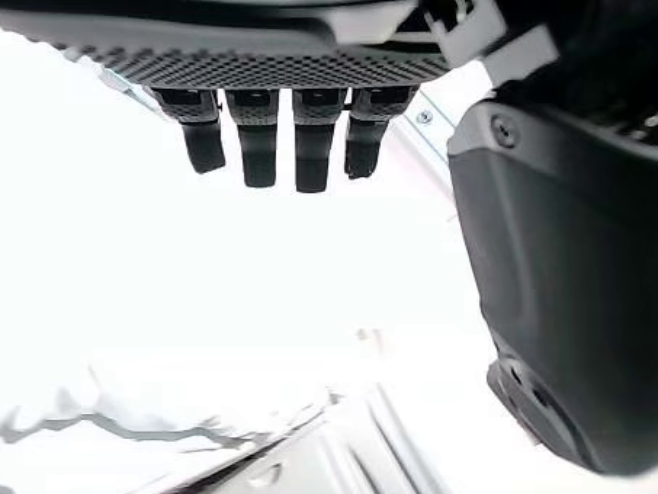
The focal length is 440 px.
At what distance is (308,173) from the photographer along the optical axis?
0.20 meters

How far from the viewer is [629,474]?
0.08 m

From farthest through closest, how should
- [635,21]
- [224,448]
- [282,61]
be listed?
[224,448] → [282,61] → [635,21]

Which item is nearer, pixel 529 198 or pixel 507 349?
pixel 529 198

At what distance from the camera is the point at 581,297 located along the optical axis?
6.4 cm

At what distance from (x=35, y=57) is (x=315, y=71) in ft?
2.33

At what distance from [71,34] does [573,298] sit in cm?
7.9

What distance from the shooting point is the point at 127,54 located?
0.219ft

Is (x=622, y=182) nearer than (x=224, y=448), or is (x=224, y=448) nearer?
(x=622, y=182)

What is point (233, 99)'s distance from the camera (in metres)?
0.11

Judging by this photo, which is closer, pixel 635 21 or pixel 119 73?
pixel 635 21

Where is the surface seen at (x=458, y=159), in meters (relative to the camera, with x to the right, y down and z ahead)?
(0.021, -0.015, 0.073)

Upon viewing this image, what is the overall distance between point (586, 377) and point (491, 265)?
0.071 ft

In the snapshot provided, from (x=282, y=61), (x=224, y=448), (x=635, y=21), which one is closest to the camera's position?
(x=635, y=21)

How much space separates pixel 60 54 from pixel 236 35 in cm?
78.9

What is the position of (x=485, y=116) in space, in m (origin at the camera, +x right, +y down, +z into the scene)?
(0.022, -0.018, 0.063)

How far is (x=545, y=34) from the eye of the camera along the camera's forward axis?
0.05 meters

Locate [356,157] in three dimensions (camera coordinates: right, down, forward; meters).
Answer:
(0.011, -0.039, 0.188)

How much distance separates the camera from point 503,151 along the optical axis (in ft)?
0.21

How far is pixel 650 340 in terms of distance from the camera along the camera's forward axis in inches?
2.43

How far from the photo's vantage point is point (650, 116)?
0.181 ft

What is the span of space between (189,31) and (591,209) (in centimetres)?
5.7

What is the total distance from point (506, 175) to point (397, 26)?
26 mm
